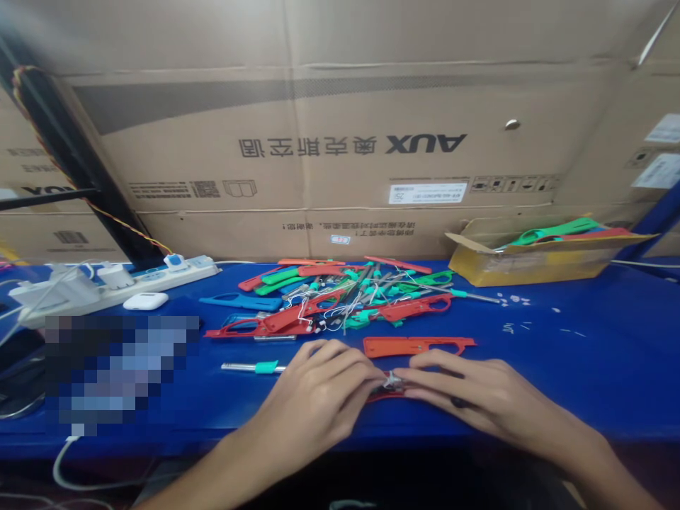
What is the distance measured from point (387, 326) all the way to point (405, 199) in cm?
31.4

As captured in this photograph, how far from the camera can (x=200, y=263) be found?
48.6 cm

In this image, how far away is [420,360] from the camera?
0.232 m

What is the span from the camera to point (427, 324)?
349mm

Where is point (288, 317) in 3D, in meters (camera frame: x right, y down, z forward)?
(-0.077, 0.123, 0.336)

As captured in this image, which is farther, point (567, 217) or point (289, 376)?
point (567, 217)

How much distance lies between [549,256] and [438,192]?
0.245m

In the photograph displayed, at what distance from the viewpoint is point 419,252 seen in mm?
547

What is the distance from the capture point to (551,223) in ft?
1.687

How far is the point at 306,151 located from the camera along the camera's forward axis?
1.292 ft

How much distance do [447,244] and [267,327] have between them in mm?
449

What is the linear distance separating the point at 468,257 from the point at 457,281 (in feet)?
0.214

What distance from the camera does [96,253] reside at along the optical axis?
51.6 centimetres

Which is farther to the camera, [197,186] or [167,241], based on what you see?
[167,241]

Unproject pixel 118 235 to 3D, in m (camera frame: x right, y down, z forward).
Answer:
(-0.473, -0.055, 0.475)

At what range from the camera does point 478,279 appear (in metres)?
0.441

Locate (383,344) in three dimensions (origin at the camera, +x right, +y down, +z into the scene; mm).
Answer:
(58, 159, 307)

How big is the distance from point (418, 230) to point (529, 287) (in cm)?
26.1

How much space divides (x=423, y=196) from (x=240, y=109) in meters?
0.365

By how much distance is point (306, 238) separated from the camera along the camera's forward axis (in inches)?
20.35

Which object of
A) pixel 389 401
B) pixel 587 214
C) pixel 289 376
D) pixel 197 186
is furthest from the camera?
pixel 587 214

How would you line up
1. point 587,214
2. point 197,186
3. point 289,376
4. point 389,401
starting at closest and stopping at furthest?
point 289,376, point 389,401, point 197,186, point 587,214
